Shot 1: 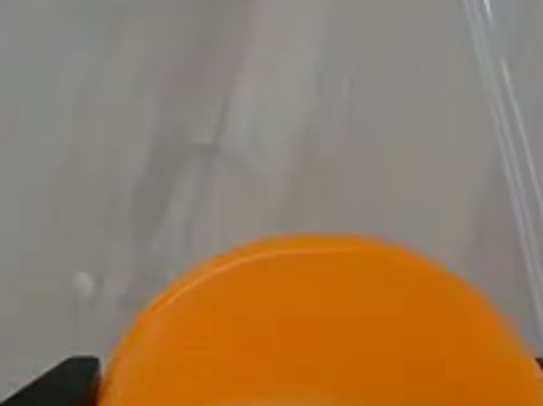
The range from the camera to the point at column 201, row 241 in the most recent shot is 5.9 in.
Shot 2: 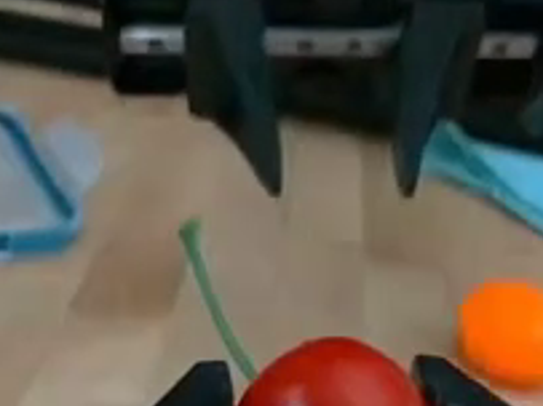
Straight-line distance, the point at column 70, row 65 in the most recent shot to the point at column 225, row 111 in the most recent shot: 14.4 in.
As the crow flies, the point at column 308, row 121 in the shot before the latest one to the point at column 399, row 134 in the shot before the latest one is 0.6 in.
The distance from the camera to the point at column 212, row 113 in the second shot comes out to 13.9 in.
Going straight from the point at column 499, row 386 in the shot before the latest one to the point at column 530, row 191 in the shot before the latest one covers 2.9 in.
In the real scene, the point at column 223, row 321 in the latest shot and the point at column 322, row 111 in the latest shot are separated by 11.7 in, point to point.
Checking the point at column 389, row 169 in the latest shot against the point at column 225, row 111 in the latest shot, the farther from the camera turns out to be the point at column 389, row 169 in the latest shot.
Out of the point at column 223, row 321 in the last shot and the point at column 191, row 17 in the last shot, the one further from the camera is the point at column 223, row 321 in the last shot.
